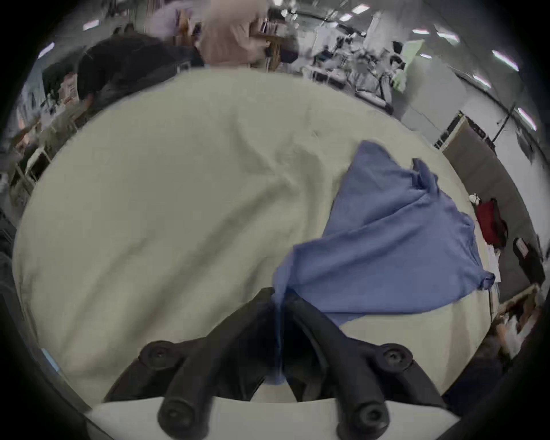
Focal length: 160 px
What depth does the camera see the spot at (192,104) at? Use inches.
It's roughly 11.9 in from the lens.

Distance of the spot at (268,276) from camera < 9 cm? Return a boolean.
false

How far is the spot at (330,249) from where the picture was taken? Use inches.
Approximately 5.6 in.

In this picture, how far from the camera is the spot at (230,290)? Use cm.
I'd say 13.4 cm.

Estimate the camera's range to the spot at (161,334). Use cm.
9.9 cm.

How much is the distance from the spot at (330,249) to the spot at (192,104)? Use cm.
I get 43.1 cm.

